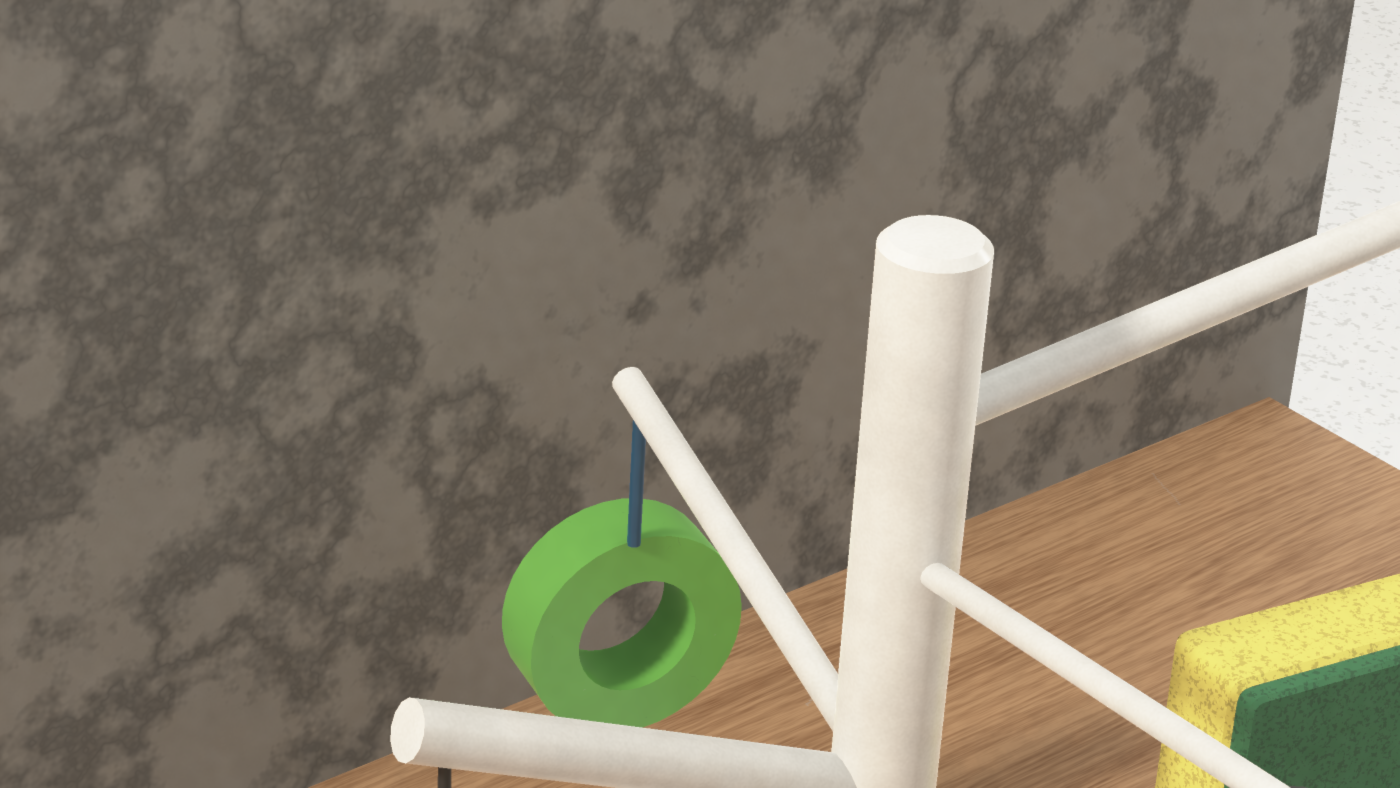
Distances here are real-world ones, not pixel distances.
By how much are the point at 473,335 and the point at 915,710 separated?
0.858ft

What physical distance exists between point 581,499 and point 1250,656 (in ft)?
0.96

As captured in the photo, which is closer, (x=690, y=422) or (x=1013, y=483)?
(x=690, y=422)

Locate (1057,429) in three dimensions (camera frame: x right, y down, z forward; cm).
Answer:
(11.9, 1.2, 109.8)

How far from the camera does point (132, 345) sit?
0.83 meters

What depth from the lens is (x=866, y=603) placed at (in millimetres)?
673

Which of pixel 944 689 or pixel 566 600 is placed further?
pixel 566 600

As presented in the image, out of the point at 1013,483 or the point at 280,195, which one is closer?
the point at 280,195

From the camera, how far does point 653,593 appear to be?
100.2 centimetres

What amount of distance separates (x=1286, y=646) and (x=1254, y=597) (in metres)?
0.34

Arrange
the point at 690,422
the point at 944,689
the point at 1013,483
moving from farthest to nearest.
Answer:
the point at 1013,483 > the point at 690,422 > the point at 944,689

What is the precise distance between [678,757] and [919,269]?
0.11m

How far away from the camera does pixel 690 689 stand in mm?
838

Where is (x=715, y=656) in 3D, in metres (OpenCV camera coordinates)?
(0.004, 0.067, 0.836)

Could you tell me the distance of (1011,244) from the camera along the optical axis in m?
1.04

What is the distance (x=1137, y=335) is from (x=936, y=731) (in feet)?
0.31

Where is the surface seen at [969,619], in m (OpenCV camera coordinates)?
(0.085, 0.071, 1.035)

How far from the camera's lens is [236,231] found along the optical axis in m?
0.84

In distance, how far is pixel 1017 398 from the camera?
2.181 ft

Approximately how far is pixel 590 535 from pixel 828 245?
0.20m

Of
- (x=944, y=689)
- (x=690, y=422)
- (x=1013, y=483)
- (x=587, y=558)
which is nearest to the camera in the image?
(x=944, y=689)

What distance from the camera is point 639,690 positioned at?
2.725ft

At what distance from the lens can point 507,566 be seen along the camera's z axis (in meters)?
0.96
